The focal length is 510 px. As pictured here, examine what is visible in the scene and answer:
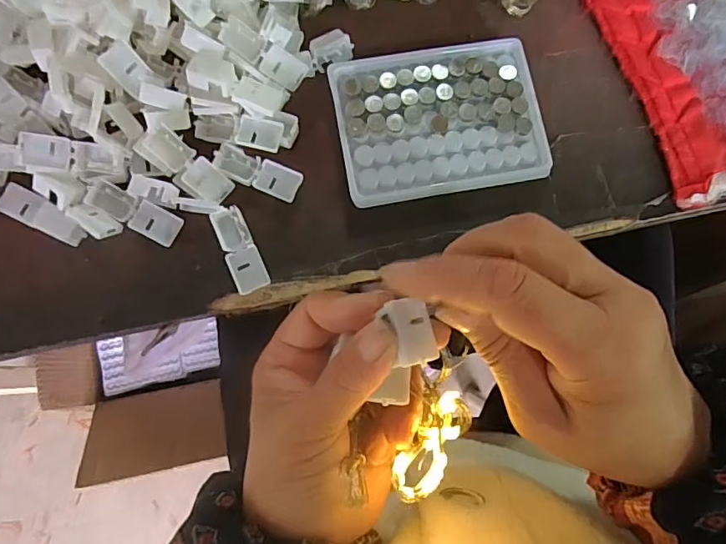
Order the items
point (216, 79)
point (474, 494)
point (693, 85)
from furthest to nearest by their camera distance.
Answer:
point (693, 85)
point (216, 79)
point (474, 494)

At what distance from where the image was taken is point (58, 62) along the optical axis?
302 mm

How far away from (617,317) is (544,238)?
0.04 m

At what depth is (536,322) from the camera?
165 millimetres

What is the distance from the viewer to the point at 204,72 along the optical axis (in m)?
0.31

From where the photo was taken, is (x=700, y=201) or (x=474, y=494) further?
(x=700, y=201)

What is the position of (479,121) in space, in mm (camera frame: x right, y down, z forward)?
(76, -98, 327)

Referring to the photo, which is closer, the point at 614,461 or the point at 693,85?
the point at 614,461

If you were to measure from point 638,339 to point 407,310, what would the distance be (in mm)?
84

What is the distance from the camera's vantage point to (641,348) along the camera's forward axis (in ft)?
0.54

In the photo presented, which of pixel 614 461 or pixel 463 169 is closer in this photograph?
pixel 614 461

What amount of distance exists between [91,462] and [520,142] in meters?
0.76

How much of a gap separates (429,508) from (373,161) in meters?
0.20

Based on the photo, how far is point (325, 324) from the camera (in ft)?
0.75

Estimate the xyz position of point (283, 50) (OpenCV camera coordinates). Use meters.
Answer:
(-0.049, -0.139, 0.325)

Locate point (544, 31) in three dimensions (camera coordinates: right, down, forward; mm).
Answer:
(129, -171, 355)

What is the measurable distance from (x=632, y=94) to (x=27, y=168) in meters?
0.39

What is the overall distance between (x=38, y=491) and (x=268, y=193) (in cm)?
96.3

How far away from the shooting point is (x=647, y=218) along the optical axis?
330 mm

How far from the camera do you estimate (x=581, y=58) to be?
35.2 centimetres

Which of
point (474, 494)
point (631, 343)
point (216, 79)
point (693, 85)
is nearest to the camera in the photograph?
point (631, 343)

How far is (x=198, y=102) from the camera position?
319 mm

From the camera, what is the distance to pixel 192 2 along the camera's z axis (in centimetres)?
29.8
